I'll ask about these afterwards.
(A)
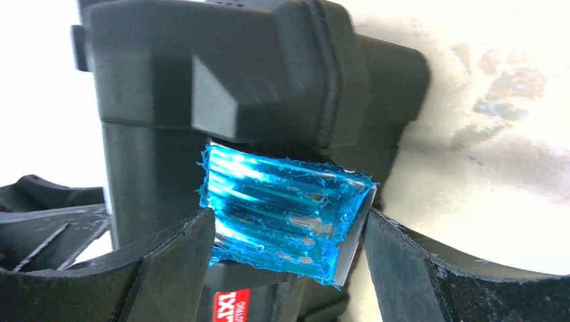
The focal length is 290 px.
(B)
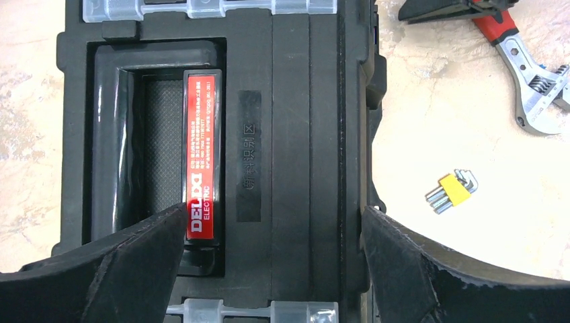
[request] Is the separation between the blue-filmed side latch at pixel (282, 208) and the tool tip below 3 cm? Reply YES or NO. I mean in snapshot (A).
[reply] YES
